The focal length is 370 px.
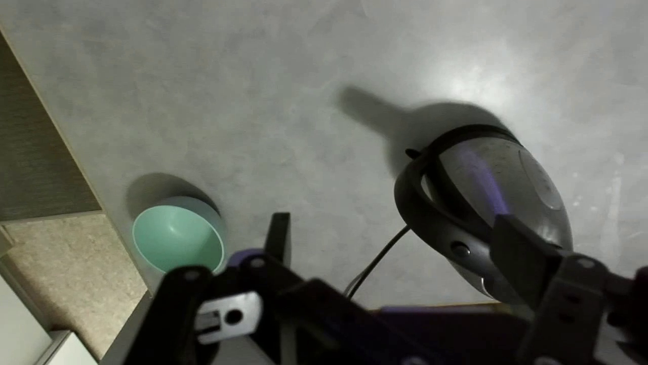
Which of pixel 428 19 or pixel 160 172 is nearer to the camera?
pixel 428 19

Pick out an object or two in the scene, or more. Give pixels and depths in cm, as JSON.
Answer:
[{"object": "kettle", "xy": [527, 172], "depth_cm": 43.6}]

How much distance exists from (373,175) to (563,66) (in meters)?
0.289

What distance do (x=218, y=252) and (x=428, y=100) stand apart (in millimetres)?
415

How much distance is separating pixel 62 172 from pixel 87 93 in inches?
48.72

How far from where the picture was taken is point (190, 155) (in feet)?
1.962

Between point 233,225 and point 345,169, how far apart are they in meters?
0.232

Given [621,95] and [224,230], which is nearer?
[621,95]

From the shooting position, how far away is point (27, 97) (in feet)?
4.549

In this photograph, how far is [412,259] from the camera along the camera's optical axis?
0.670 metres

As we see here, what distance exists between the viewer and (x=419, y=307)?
2.392 ft

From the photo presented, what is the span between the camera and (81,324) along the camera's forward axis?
82.24 inches

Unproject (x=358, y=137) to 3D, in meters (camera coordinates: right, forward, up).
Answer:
(0.051, 0.556, 0.071)

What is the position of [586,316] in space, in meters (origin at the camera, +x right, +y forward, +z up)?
(0.061, 0.086, -0.030)

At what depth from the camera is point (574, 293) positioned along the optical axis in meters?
0.094

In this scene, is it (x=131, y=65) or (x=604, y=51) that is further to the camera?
(x=131, y=65)

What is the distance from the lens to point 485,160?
0.453 meters

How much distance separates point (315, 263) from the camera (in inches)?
27.15
